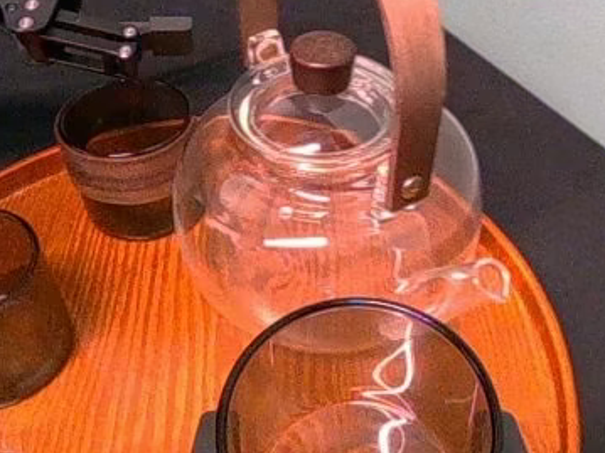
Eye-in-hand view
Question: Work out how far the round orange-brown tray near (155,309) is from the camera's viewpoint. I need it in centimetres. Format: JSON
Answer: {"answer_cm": 32.9}

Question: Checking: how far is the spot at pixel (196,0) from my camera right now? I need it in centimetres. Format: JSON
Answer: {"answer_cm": 56.6}

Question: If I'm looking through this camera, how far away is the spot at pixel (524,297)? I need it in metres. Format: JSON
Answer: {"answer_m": 0.321}

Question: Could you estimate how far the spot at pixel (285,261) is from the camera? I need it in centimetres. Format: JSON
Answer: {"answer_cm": 26.9}

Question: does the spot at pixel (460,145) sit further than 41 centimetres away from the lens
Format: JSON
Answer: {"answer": false}

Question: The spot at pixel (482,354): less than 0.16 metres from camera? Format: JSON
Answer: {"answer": false}

